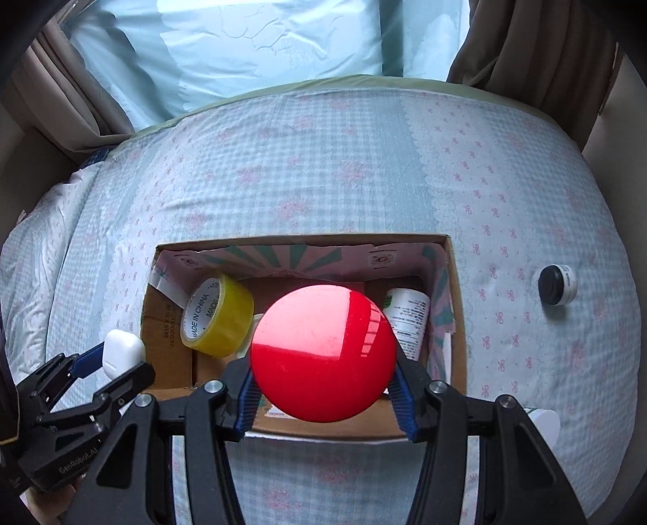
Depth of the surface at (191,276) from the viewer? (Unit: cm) 29.1
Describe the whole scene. A black gripper with blue parts holds a shiny red rounded object above an open cardboard box on a pale blue and pink patterned bed cover. The box holds a roll of yellow tape and a white container with printed text, and a small black-capped container lies to the right. Brownish-grey curtains hang on either side at the back, with a shiny light blue surface between them.
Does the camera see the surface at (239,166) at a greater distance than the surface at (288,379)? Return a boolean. True
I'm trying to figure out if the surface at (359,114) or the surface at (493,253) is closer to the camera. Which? surface at (493,253)
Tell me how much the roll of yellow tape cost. I can't tell what the tape cost from the photo.
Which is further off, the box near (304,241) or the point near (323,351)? box
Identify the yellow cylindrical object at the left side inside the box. It's a roll of yellow adhesive tape.
